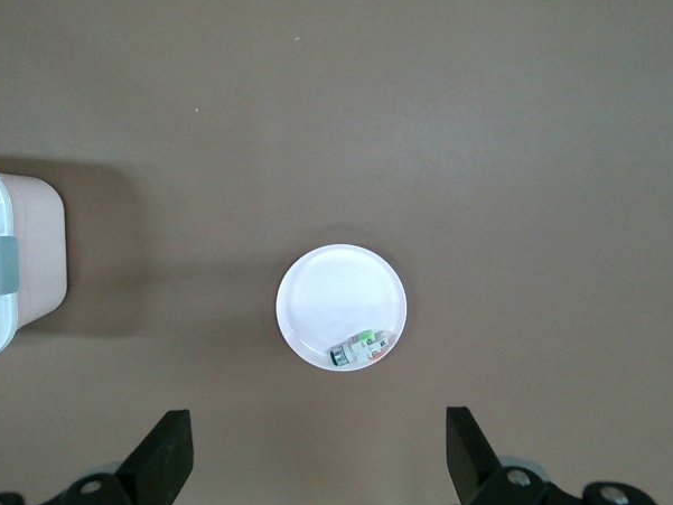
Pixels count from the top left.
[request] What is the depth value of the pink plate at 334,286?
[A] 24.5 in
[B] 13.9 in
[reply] A
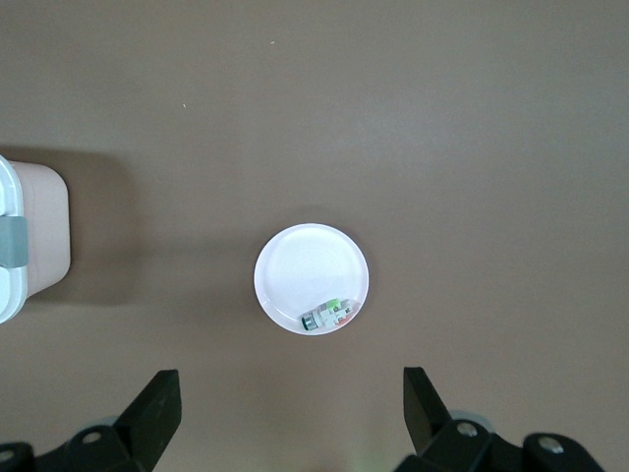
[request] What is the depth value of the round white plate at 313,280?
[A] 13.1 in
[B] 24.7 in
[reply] B
